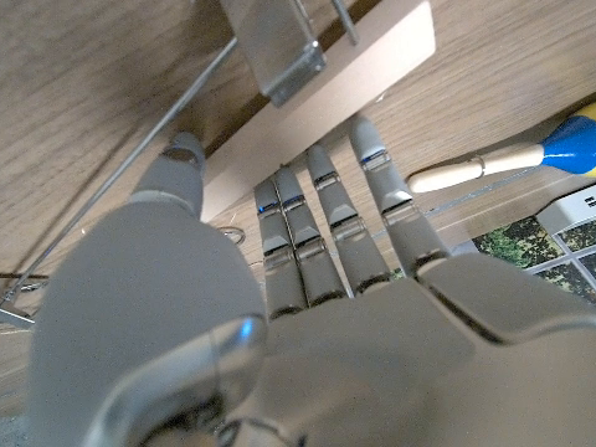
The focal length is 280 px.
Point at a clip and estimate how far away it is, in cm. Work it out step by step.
Location: (279, 52)
Endpoints: (245, 55), (311, 27)
Span in pixels = sqrt((311 - 245)^2 + (55 - 27)^2) = 72 px
Actual span: about 1.9 cm
Depth = focal length * actual span / span in pixels = 280 * 1.9 / 72 = 7.4 cm
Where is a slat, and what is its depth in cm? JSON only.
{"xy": [325, 106], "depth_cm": 12.0}
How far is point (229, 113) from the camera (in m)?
0.134
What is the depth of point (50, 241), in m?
0.175
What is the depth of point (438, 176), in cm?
23.8
